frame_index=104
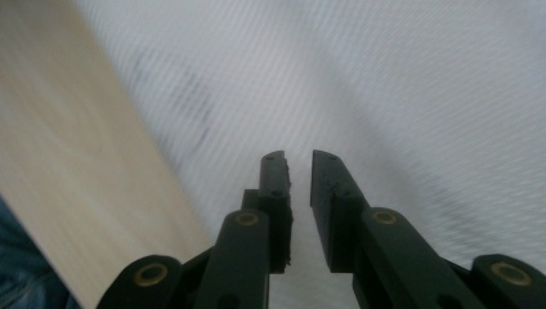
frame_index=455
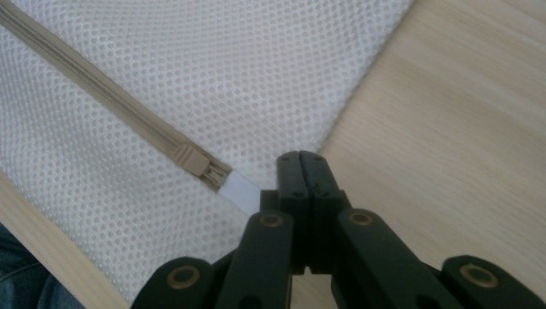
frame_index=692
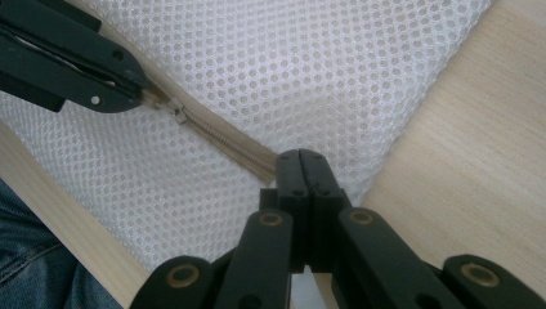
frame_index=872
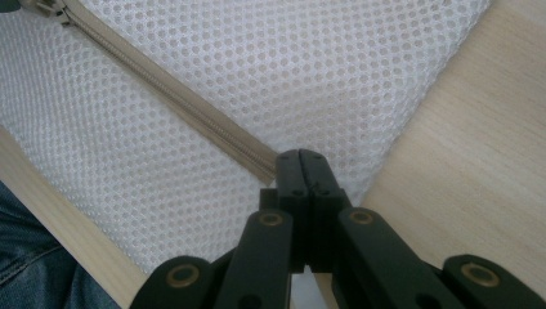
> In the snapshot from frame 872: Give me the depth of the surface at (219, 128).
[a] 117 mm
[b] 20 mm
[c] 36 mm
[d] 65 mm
[a]
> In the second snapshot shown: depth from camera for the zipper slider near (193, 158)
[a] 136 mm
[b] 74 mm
[a]
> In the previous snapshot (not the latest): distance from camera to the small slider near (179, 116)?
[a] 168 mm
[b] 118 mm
[b]
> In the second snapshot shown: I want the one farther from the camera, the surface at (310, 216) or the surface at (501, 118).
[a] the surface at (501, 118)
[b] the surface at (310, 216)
[a]
